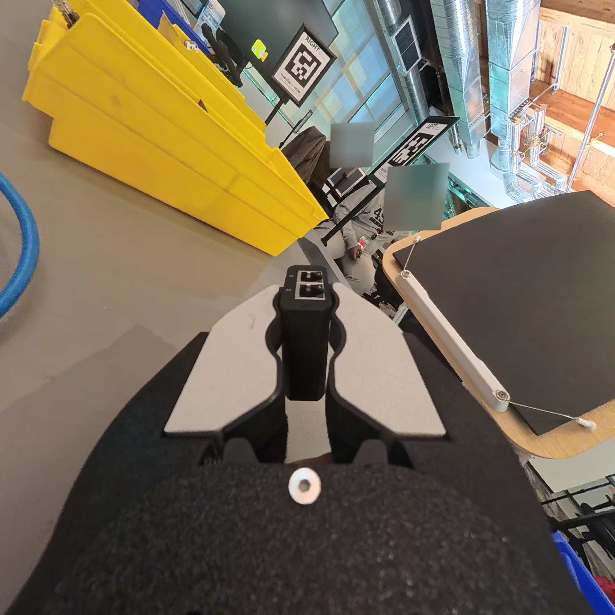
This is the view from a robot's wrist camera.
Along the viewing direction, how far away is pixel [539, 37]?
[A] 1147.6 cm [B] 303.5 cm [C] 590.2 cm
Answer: [B]
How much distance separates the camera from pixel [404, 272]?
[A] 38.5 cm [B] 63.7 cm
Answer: [A]
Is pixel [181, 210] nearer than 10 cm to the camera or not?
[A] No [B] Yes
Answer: [A]
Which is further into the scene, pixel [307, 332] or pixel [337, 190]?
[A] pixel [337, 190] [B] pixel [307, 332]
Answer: [A]
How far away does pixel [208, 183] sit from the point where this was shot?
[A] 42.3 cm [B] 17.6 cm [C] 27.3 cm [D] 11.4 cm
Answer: [C]
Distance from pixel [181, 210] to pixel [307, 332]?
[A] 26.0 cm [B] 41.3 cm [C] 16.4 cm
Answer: [A]
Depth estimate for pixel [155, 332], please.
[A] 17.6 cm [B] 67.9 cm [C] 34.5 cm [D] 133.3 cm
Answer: [A]
